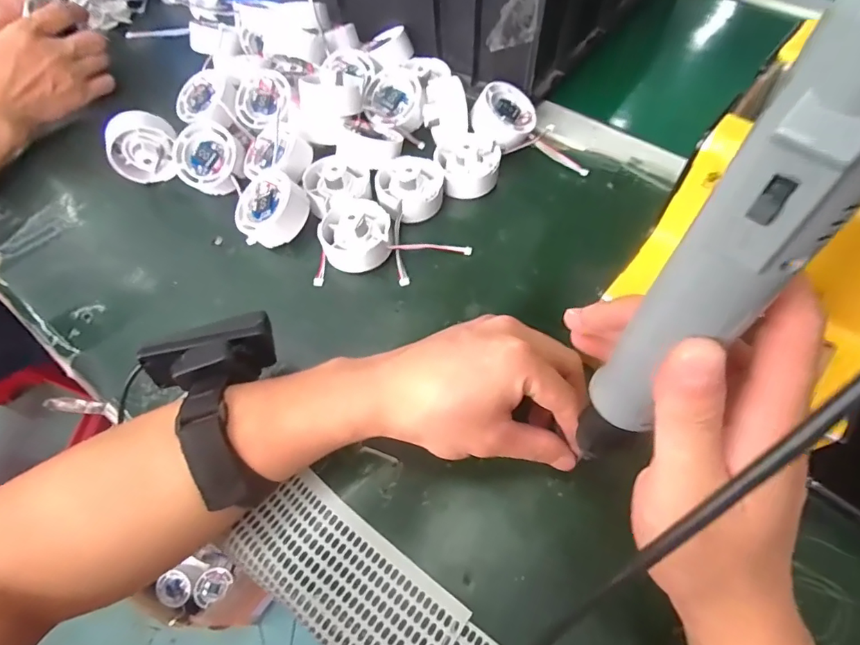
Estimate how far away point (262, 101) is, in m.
0.43
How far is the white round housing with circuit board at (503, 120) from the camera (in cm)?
42.4
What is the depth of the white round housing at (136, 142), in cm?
41.0
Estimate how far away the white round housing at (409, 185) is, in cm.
39.4
